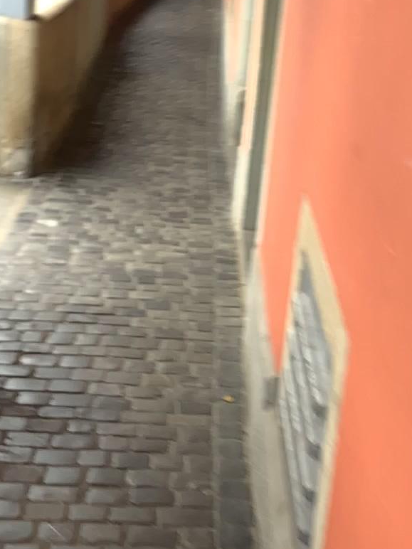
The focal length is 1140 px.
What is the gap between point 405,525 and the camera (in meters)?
1.15

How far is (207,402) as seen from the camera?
321 cm

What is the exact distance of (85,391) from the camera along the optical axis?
3.24 meters

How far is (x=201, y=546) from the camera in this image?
2.49 meters

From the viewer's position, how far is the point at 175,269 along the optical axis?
430 cm

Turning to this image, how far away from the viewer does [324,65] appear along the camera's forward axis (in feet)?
7.48

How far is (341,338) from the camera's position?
173 cm

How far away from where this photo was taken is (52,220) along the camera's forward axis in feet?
15.8

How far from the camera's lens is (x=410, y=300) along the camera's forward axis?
1.21m
